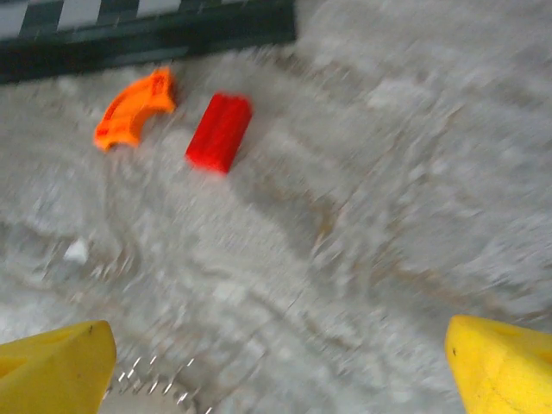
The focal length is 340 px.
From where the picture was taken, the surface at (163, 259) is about 25.6cm away.
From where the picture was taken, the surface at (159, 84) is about 29.5cm away.
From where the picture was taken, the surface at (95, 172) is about 29.4cm away.
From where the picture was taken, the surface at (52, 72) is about 33.7cm away.
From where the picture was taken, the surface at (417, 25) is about 29.7cm away.
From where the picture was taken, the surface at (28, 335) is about 25.1cm away.
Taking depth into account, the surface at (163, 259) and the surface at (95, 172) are 10.8cm apart.
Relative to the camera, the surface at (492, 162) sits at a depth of 24.3cm.
